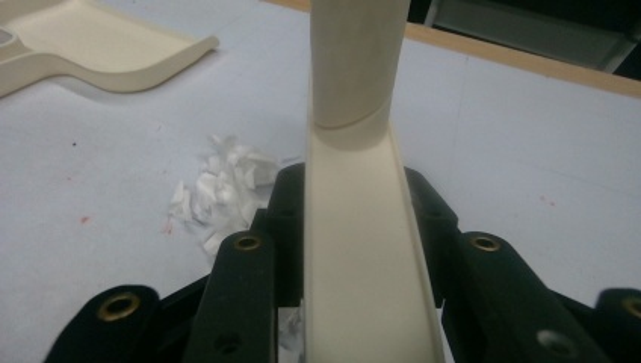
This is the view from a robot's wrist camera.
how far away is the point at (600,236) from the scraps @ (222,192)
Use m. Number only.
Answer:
0.23
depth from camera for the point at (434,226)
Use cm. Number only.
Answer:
8
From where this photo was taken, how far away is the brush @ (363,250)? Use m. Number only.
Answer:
0.08
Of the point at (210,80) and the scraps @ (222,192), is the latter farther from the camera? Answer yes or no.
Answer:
no
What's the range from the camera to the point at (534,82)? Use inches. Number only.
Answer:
13
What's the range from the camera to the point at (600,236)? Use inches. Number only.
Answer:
8
